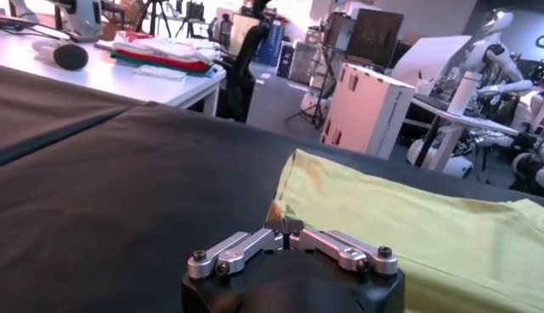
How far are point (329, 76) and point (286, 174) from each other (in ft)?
11.61

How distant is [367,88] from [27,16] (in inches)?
98.60

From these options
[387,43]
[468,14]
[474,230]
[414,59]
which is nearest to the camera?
[474,230]

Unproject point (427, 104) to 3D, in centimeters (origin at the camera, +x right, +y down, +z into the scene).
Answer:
(79.7, -27.5, 142.9)

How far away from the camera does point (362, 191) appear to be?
396mm

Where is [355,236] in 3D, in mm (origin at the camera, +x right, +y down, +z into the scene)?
(89, 84, 297)

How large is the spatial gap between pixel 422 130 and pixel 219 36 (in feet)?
18.94

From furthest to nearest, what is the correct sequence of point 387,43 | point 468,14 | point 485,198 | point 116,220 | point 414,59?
point 468,14
point 414,59
point 387,43
point 485,198
point 116,220

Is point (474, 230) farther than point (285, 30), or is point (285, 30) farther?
point (285, 30)

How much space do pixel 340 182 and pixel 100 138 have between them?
335 millimetres

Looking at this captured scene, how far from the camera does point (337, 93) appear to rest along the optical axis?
5.502ft

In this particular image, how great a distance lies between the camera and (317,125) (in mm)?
3473

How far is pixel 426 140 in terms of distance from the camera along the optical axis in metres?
2.24

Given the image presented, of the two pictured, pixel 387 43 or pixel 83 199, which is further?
pixel 387 43

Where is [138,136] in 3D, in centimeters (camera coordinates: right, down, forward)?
(-19.1, -3.0, 39.9)

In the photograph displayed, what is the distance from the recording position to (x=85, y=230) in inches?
8.94

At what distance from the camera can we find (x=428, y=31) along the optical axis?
7.00 m

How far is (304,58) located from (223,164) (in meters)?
6.13

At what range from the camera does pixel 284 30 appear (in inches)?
294.22

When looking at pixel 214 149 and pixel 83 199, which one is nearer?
pixel 83 199

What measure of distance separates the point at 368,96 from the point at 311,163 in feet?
3.05

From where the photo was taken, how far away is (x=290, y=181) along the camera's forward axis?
1.223ft

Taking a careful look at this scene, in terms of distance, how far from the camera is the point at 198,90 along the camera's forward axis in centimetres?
77.5
